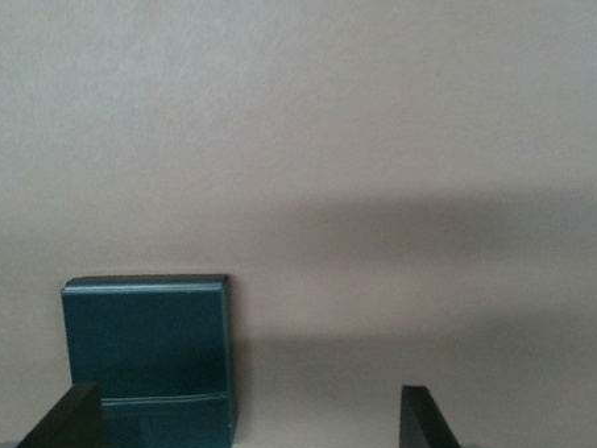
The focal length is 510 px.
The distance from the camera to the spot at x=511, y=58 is 21.3 cm.
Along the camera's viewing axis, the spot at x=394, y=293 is 23.2 cm out.
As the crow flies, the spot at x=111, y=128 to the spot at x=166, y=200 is 4.0 cm.
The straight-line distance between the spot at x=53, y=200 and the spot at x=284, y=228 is 10.5 cm.
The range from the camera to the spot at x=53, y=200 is 22.6 cm.
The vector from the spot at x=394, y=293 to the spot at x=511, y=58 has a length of 11.2 cm.
